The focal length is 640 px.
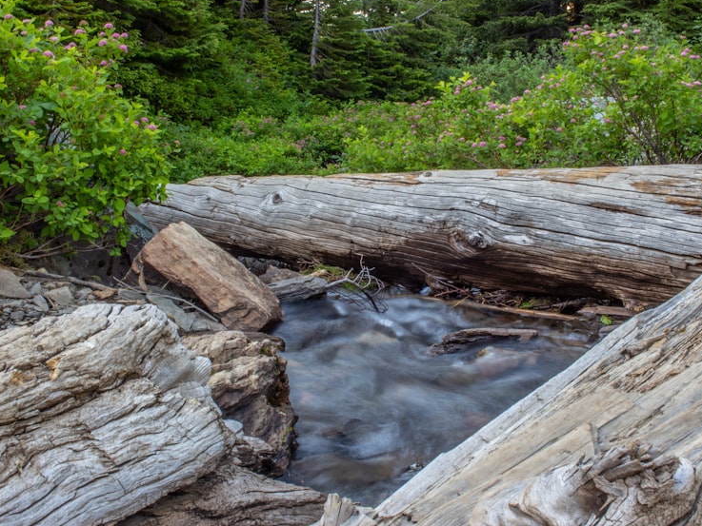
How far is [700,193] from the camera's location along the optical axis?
4.82 metres

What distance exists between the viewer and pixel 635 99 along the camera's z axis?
6.30 meters

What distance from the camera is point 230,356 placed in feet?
12.6

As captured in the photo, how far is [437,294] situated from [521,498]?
442cm

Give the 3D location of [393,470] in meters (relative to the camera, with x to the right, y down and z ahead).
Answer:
(0.25, 1.21, 3.77)

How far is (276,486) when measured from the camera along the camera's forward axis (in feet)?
9.45

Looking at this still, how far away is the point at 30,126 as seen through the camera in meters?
4.39

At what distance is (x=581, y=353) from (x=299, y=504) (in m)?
2.83

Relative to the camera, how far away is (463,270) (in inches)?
235

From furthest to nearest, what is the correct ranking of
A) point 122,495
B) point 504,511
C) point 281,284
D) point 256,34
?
point 256,34 → point 281,284 → point 122,495 → point 504,511

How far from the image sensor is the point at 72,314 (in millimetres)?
2549

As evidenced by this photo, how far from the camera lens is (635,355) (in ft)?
10.00

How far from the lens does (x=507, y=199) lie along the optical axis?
217 inches

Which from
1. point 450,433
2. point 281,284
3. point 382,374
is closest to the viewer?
point 450,433

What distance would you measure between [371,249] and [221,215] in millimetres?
1784

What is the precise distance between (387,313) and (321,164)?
6528mm

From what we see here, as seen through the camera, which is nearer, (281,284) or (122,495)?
(122,495)

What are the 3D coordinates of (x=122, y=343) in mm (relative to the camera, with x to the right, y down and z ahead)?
(-874, 309, 2493)

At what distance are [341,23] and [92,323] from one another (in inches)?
642

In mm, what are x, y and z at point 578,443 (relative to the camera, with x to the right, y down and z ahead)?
(813, 645, 2287)

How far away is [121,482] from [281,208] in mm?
4557

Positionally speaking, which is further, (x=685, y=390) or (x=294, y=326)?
(x=294, y=326)

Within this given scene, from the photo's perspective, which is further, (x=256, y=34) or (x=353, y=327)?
(x=256, y=34)
